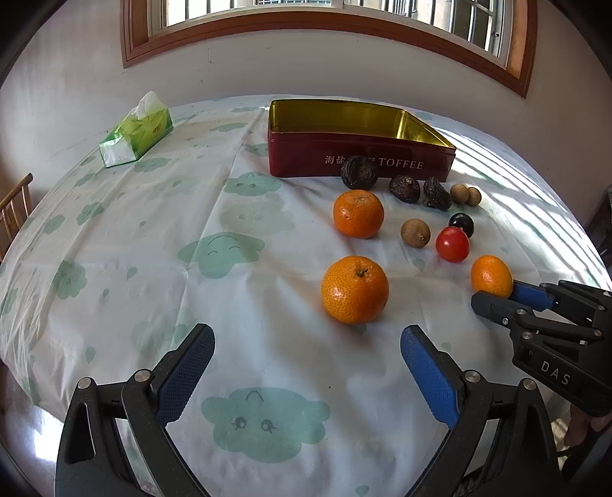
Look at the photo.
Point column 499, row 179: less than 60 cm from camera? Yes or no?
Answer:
Yes.
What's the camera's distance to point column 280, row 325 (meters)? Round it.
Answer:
Approximately 0.14 m.
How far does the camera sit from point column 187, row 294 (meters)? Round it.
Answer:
Approximately 0.15 m.
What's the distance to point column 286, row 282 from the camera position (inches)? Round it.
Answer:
Approximately 6 in.
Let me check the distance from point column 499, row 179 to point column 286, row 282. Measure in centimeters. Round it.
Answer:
Approximately 43 cm.
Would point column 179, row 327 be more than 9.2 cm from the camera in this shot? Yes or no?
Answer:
Yes.
